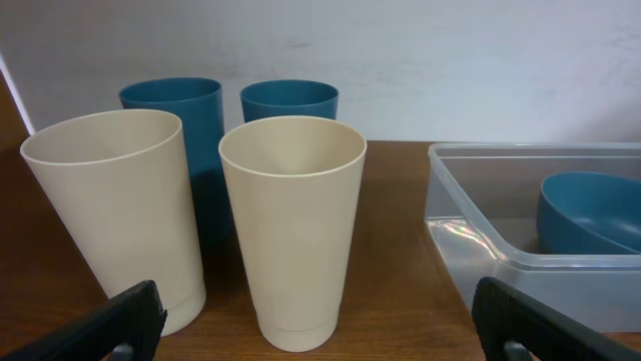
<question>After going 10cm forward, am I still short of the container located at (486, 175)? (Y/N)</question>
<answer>Y.</answer>
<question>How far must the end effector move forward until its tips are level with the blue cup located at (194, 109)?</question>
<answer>21cm more.</answer>
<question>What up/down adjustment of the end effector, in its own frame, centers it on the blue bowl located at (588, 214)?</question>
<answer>Shift 13cm down.</answer>
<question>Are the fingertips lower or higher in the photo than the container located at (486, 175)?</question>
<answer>In the photo, the fingertips appear lower than the container located at (486, 175).</answer>
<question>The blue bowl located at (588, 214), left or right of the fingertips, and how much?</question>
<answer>Looks like 32cm to the right.</answer>
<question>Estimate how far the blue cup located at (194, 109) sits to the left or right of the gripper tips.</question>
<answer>It comes to 11cm to the left.</answer>
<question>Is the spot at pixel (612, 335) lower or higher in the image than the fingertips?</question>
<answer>The spot at pixel (612, 335) is lower in the image.</answer>
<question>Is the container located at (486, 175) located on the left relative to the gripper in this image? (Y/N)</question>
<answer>N.</answer>
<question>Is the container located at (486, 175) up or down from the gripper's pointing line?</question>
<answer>It's down.</answer>
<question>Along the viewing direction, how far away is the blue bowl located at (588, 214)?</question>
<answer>Somewhere near 39cm.</answer>
